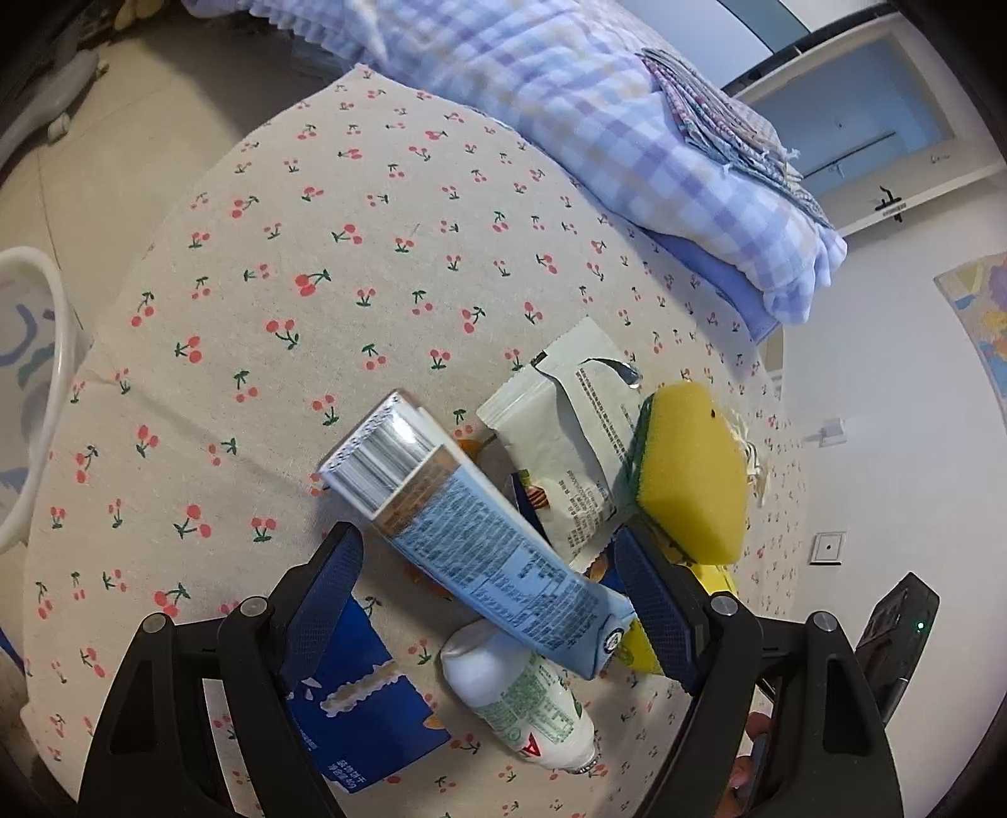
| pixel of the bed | (264, 352) |
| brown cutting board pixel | Not visible. |
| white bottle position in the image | (522, 698) |
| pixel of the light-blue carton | (466, 535) |
